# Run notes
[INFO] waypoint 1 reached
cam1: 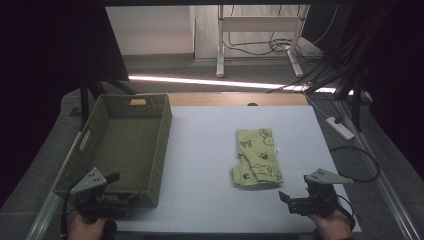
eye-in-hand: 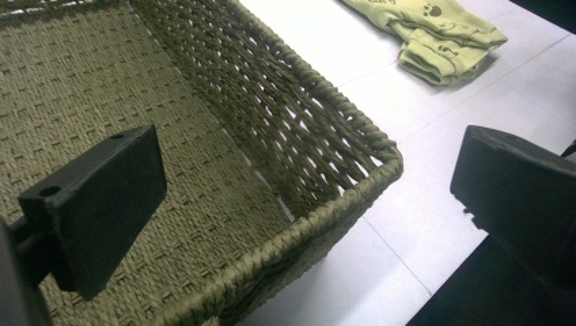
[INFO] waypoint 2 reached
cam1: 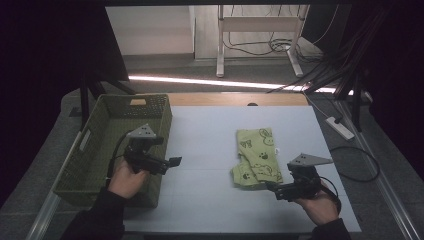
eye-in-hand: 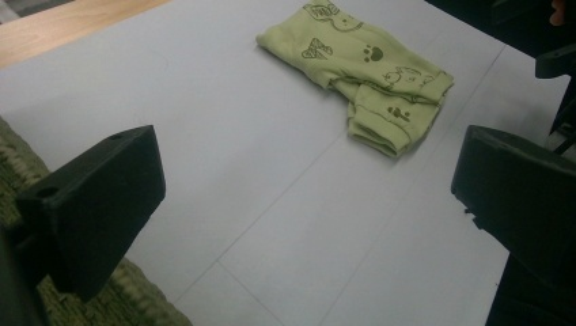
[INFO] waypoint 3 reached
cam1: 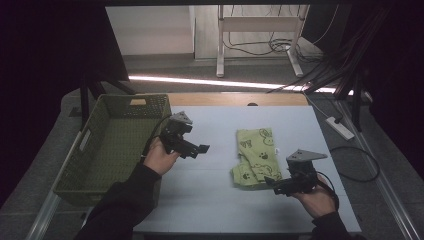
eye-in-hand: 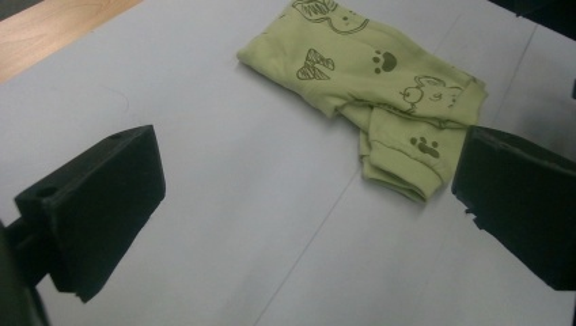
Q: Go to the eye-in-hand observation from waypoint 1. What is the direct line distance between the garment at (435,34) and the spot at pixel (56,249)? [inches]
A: 17.2 inches.
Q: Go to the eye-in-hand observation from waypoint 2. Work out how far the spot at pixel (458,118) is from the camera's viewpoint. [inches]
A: 14.7 inches.
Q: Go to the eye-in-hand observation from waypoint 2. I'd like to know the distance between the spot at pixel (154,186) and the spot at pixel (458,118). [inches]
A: 15.4 inches.
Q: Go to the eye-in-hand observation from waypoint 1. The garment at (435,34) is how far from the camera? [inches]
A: 14.8 inches.
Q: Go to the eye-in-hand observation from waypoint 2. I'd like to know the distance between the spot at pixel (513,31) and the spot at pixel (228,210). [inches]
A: 22.5 inches.
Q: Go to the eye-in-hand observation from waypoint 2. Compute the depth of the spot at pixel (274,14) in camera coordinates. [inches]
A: 16.6 inches.
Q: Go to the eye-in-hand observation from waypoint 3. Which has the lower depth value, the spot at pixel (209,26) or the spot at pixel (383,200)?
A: The spot at pixel (383,200).
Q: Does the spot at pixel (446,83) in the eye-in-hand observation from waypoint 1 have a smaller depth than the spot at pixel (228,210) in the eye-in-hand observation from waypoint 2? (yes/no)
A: No.
